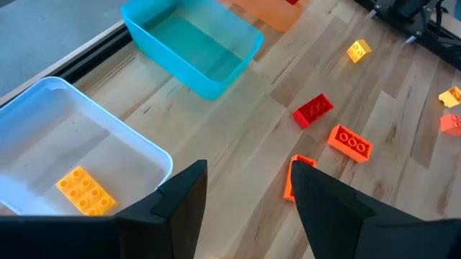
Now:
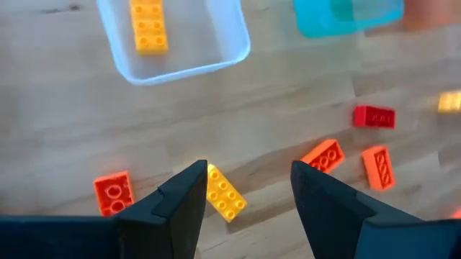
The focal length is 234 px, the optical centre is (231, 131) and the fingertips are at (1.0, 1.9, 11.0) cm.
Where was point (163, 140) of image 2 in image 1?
out of view
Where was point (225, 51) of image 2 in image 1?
[160, 164]
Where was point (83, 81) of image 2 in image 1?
out of view
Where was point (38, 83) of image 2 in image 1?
out of view
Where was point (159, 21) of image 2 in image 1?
[95, 188]
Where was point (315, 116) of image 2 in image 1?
[269, 147]
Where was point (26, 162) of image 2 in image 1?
out of view
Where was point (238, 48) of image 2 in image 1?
[165, 159]
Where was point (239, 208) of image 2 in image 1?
out of view
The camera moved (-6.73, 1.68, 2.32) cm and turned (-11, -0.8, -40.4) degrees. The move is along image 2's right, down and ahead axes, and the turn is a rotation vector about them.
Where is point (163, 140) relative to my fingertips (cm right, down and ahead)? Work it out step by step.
Match in image 1: out of view, so can't triangulate
Depth by eye ≈ 27.1 cm
Right of the camera = (x - centre x) · depth / focal length = (163 - 231) · 27.1 / 234 = -7.9 cm
Down from the camera = (y - centre y) · depth / focal length = (140 - 131) · 27.1 / 234 = 1.0 cm
From the fingertips = (right, down, depth) - fingertips = (-7.9, 1.0, 27.1) - (1.0, 1.9, 11.0) = (-8.9, -0.9, 16.1) cm
Between the fingers? no
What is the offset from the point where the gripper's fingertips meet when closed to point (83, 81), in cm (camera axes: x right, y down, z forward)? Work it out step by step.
Match in image 1: out of view, so can't triangulate
Depth by eye ≈ 24.4 cm
Right of the camera ≈ -15.6 cm
Down from the camera ≈ -5.3 cm
From the fingertips = (right, down, depth) - fingertips = (-15.6, -5.3, 24.4) - (1.0, 1.9, 11.0) = (-16.6, -7.2, 13.4) cm
Between the fingers? no
